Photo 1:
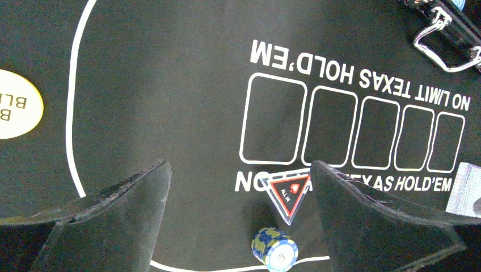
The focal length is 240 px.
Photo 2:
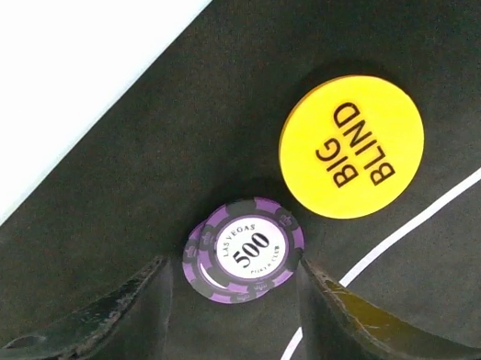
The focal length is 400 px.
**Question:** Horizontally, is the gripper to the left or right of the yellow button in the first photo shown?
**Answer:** right

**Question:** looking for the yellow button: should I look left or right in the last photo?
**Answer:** right

